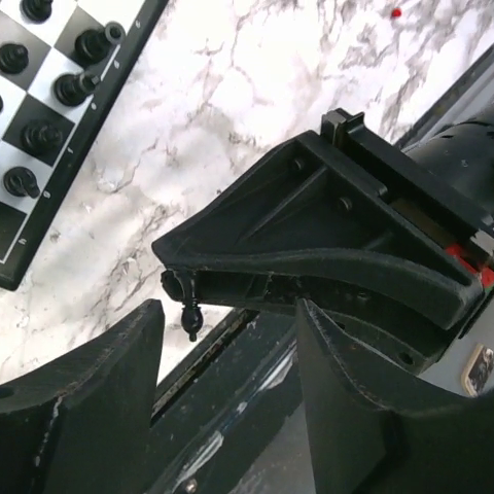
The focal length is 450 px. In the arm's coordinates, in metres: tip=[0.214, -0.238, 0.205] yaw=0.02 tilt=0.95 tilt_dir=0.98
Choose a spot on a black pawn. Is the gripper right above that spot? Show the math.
Black pawn: at (10, 56)
Spot straight below the gripper: (57, 248)
Offset right in the picture ~ -0.027 m
Offset up in the picture ~ 0.112 m
Picture right, in the arm's axes = (cos(yaw), sin(yaw)) = (cos(0.02), sin(0.02)) = (1.000, 0.020)
Picture up, in the arm's axes = (-sin(yaw), cos(yaw)) = (-0.020, 1.000)
Move = offset right * picture right + offset up * picture up = -0.027 * (1.000, 0.020) + 0.112 * (-0.020, 1.000) = (-0.029, 0.111) m
New position = tip + move = (0.214, -0.238) + (-0.029, 0.111) = (0.185, -0.127) m
Length of the move = sqrt((-0.029)**2 + 0.111**2) = 0.115 m
Lined up (within 0.02 m)? 0.115 >= 0.02, so no
